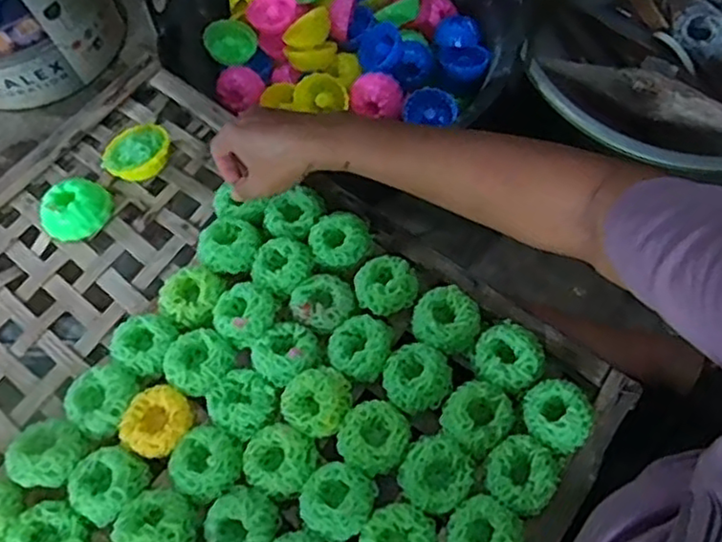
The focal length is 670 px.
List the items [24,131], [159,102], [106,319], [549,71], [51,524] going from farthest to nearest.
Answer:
[24,131], [549,71], [159,102], [106,319], [51,524]

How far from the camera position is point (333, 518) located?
1.579ft

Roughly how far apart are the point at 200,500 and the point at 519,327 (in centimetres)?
27.0

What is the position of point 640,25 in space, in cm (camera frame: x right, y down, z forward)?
(37.1, -32.7, 83.8)

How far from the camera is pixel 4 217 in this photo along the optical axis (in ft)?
2.210

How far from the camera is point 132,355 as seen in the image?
0.568m

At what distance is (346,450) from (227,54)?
20.69 inches

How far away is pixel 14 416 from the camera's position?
1.916 ft

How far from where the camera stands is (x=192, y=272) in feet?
1.948

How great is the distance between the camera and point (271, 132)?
21.11 inches

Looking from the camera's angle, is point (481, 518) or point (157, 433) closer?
point (481, 518)

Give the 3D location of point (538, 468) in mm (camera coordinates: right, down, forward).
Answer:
(125, 138, 472)

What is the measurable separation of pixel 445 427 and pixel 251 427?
14.5 centimetres

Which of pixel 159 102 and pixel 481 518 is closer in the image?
pixel 481 518

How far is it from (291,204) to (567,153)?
0.832 feet

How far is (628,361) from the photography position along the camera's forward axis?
2.152 ft

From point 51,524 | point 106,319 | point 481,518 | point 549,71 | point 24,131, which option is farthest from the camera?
point 24,131

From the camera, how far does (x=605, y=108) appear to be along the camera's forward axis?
0.768 meters

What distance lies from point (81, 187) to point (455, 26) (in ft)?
1.524

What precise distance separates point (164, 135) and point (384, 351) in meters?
0.313

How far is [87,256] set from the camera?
25.16 inches

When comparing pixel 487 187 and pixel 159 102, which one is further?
pixel 159 102

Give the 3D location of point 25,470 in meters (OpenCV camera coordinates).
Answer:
(-0.240, 0.142, 0.532)
